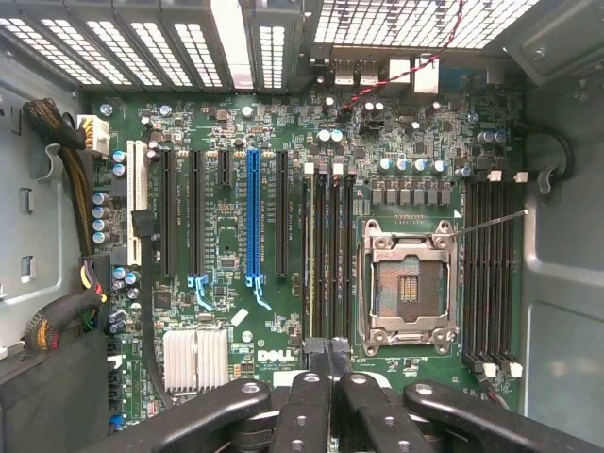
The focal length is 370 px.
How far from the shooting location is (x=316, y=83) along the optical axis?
0.267m

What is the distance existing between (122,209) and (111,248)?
2.9 centimetres

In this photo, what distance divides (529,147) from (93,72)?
31.3 centimetres

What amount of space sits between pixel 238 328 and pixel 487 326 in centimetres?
19.1

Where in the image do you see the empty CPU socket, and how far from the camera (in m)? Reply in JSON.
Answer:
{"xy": [409, 283], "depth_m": 0.281}

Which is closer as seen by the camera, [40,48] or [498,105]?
[40,48]

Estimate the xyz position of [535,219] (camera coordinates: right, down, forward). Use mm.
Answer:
(180, -9, 282)

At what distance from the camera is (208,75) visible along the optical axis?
0.239m

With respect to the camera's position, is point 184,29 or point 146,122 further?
point 146,122

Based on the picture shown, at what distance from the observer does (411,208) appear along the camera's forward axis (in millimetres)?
281

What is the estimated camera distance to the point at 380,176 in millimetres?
279

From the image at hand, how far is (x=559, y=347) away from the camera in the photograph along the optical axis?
254 mm

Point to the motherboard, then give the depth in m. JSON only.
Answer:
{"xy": [236, 236], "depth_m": 0.274}

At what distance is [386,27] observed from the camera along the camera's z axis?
0.715 ft

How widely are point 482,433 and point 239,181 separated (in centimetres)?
22.2

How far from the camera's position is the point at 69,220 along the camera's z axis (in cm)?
25.0

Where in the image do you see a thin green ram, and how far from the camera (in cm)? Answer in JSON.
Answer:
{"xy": [311, 255], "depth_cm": 27.2}

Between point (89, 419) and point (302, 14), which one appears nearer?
point (302, 14)

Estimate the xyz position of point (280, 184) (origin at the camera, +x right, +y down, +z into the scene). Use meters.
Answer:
(-0.015, -0.034, 0.268)

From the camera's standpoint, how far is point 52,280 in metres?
0.231
